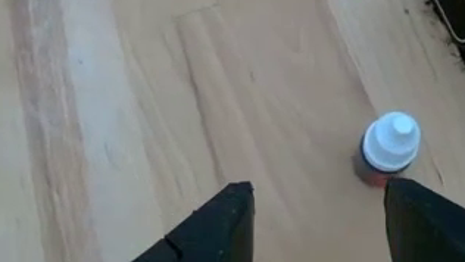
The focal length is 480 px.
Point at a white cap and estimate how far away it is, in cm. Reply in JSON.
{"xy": [393, 133], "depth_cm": 14.2}
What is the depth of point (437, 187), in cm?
17.8
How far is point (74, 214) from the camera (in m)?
0.18
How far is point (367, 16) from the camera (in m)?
0.21
